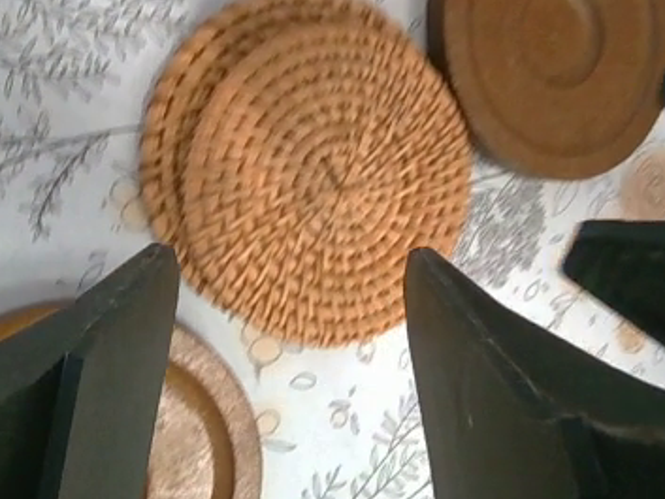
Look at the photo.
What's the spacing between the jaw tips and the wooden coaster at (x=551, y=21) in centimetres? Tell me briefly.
My estimate: 16.6 cm.
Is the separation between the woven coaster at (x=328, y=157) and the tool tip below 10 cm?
yes
